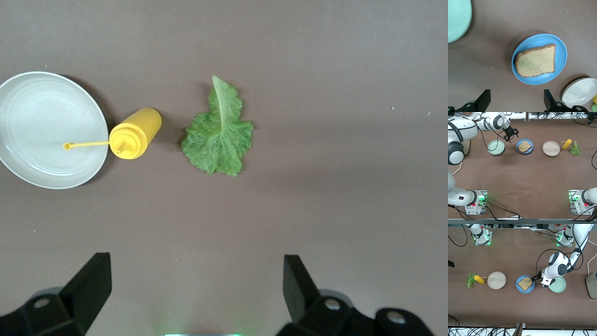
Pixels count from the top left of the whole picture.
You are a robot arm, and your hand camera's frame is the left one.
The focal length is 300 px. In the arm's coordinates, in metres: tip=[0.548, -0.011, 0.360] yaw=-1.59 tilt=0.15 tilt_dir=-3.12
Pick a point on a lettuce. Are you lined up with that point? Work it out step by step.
Lettuce: at (219, 132)
Spot straight below the gripper: (209, 135)
Error right in the picture: about 0.017 m
Error up in the picture: about 0.005 m
Picture right, in the arm's axes = (cos(yaw), sin(yaw)) = (cos(-1.59), sin(-1.59)) = (-0.019, -1.000)
Picture up, in the arm's axes = (-sin(yaw), cos(yaw)) = (1.000, -0.019)
Move = error right * picture right + error up * picture up = 0.017 * (-0.019, -1.000) + 0.005 * (1.000, -0.019) = (0.005, -0.017) m
Target = tip + move = (0.548, -0.011) + (0.005, -0.017) = (0.553, -0.028) m
Distance to move = sqrt(0.005^2 + (-0.017)^2) = 0.018 m
Lined up (within 0.02 m)? 0.018 < 0.02, so yes
